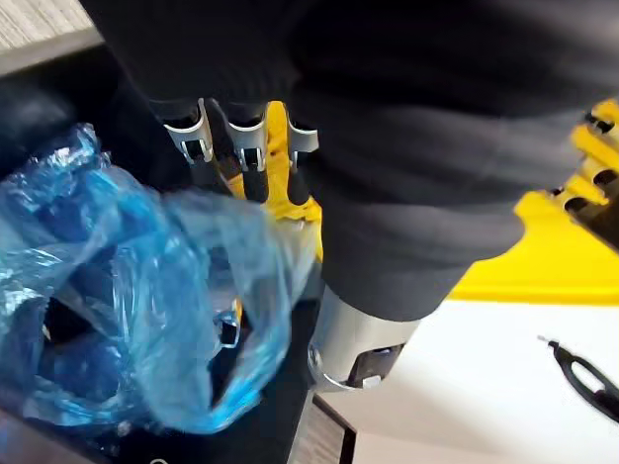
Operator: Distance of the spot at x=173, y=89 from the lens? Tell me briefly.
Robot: Close to 8.3 centimetres.
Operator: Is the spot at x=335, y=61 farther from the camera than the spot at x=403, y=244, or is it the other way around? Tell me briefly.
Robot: The spot at x=403, y=244 is further.
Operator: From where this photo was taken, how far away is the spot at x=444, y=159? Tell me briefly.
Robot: The depth is 6.5 centimetres.
